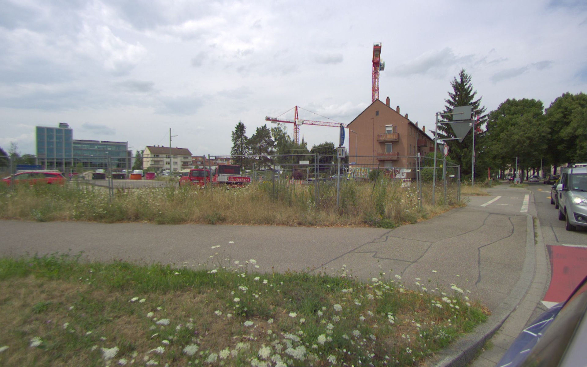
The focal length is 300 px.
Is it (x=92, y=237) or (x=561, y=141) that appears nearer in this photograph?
(x=92, y=237)

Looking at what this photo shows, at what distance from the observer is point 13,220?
29.5 feet

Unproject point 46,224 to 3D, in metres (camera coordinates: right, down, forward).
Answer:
(-6.55, 1.17, 8.16)

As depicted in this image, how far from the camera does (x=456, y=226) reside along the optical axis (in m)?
8.31

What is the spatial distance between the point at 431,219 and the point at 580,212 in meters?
3.65

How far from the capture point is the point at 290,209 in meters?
8.74

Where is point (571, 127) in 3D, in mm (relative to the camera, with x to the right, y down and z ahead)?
(48946, -8746, 52664)

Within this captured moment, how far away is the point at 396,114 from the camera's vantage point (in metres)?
46.7

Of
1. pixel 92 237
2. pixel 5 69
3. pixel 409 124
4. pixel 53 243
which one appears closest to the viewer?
pixel 5 69

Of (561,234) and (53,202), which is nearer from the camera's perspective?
(561,234)

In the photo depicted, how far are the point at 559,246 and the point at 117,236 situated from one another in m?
9.65

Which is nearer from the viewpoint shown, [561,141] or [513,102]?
[561,141]

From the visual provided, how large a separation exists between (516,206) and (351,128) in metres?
36.8

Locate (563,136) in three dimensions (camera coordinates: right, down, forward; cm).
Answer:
(5246, -801, 5814)

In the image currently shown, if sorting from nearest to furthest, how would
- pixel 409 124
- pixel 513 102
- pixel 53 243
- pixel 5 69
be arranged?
pixel 5 69
pixel 53 243
pixel 409 124
pixel 513 102

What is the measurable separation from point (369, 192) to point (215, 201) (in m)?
4.89

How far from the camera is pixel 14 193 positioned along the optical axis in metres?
9.64

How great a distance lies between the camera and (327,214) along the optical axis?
8677 millimetres

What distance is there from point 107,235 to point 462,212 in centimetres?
1127

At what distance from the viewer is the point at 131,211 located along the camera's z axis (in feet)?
29.6

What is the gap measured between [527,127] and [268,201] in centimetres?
6426

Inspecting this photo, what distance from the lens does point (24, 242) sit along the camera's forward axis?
20.8 feet

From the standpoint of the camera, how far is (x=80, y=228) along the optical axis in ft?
25.3
